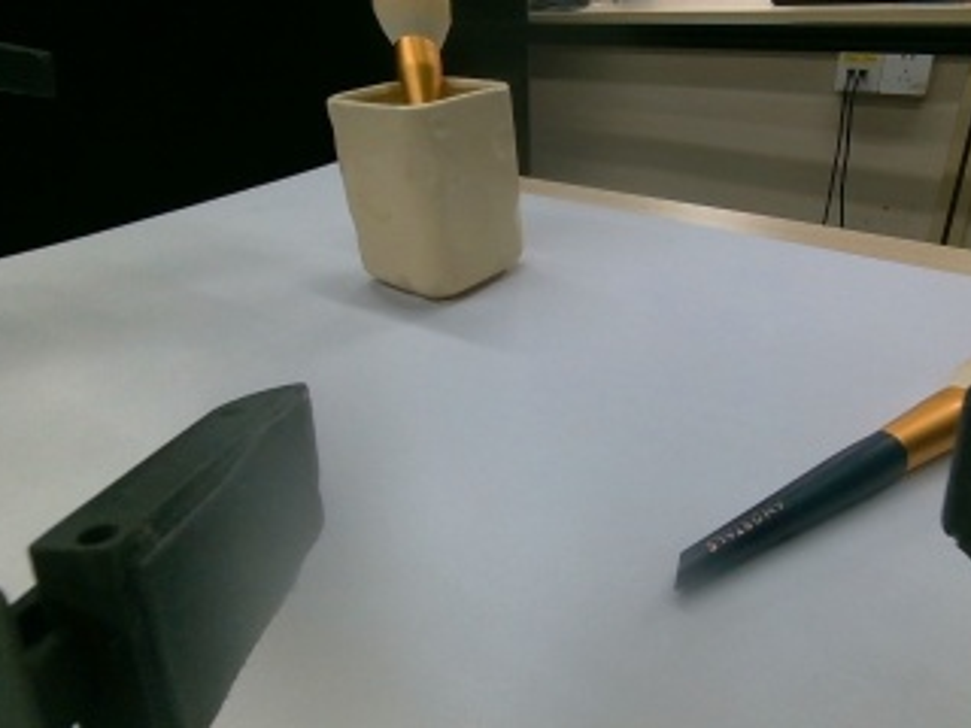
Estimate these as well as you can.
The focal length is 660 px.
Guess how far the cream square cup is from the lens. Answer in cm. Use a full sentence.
The cream square cup is at a depth of 33.6 cm.
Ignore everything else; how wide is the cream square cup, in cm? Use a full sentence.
Side to side, the width of the cream square cup is about 9.6 cm.
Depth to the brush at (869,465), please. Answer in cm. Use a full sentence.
The camera is separated from the brush at (869,465) by 22.3 cm.
